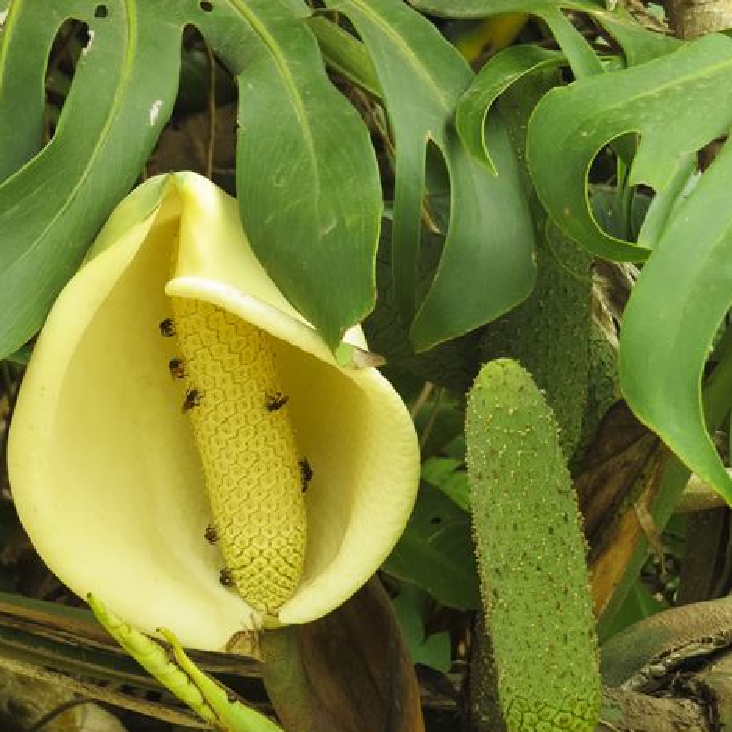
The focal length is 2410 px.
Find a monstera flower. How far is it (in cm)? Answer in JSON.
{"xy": [205, 436], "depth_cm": 95.1}
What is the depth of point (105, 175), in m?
0.95
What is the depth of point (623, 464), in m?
1.06
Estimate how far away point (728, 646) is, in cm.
115.0
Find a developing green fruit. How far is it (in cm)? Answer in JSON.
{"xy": [529, 582], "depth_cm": 91.2}
